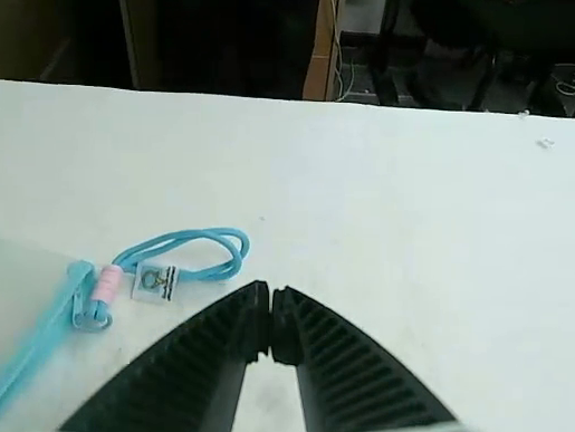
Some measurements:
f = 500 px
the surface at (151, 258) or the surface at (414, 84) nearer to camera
The surface at (151, 258).
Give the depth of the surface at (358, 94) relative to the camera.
88.6 inches.
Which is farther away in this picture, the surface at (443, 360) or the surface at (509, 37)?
The surface at (509, 37).
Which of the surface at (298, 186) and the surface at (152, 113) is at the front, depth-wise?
The surface at (298, 186).
